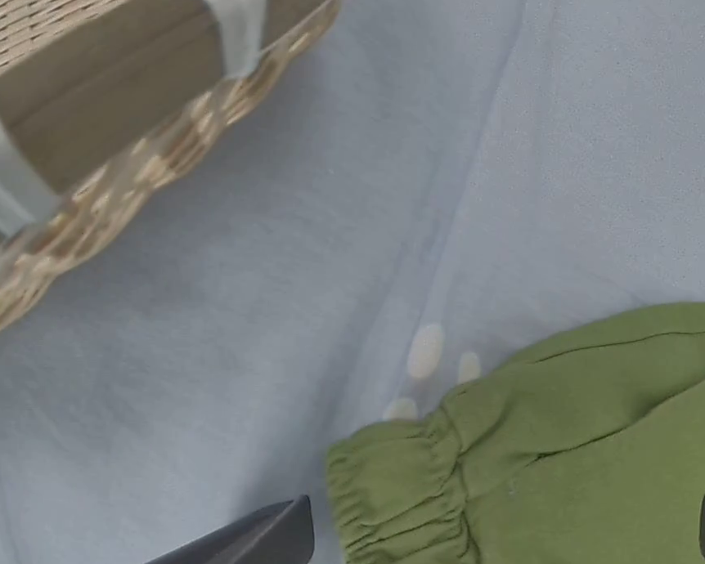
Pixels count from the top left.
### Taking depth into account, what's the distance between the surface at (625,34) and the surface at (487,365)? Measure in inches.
9 inches.

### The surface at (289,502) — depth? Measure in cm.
9 centimetres.

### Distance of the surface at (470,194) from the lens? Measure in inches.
5 inches.

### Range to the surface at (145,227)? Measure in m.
0.11 metres.

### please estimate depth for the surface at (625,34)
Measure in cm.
19 centimetres.

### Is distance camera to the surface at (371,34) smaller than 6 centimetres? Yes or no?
No.

